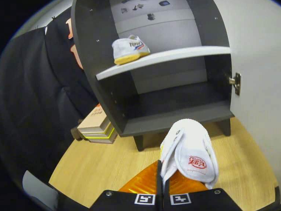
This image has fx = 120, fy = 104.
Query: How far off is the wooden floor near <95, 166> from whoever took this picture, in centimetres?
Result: 40.8 centimetres.
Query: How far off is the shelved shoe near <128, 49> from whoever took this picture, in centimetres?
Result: 25.2 centimetres.
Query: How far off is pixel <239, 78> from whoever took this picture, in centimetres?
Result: 18.5 centimetres.
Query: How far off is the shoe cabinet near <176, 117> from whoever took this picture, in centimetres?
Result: 34.0 centimetres.
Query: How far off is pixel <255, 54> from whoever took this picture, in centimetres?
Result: 10.9 centimetres.
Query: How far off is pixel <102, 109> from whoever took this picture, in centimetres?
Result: 61.6 centimetres.
